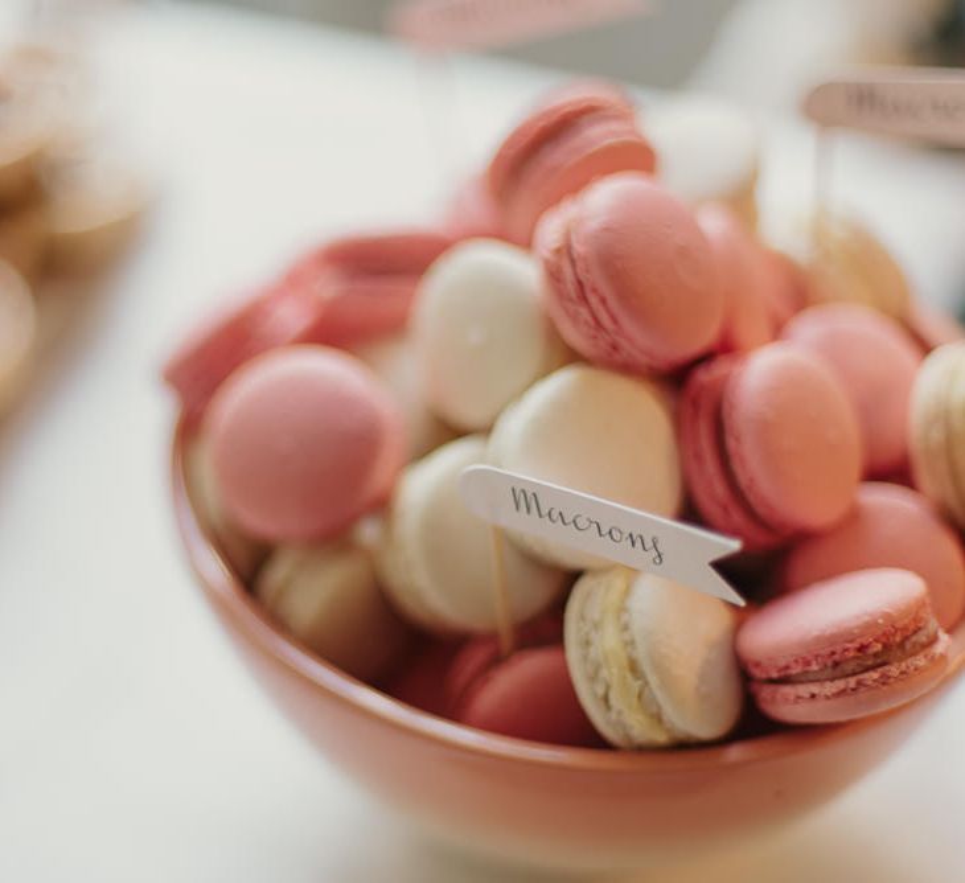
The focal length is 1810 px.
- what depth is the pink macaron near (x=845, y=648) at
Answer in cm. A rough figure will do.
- 39 cm
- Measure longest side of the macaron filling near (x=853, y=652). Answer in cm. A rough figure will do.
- 4 cm
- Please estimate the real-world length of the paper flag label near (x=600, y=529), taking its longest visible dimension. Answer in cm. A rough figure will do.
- 7 cm
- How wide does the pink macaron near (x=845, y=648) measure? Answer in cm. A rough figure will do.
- 4 cm
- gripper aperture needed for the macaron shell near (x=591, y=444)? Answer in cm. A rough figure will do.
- 5 cm
